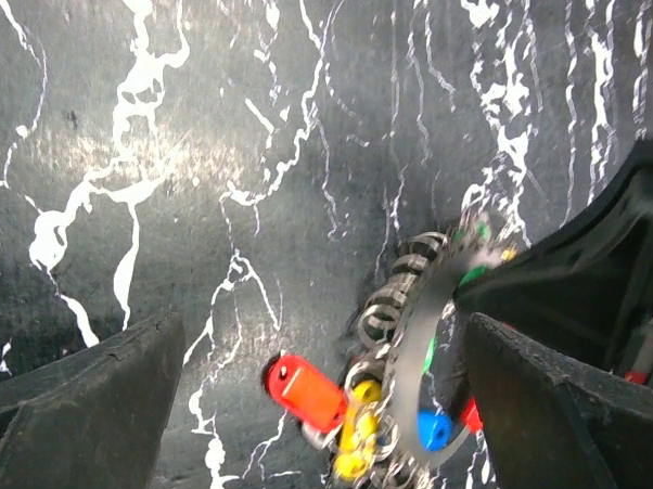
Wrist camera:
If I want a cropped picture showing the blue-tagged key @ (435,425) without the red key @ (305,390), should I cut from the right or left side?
left
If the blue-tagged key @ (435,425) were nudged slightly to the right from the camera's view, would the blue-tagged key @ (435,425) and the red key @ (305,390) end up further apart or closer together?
further apart
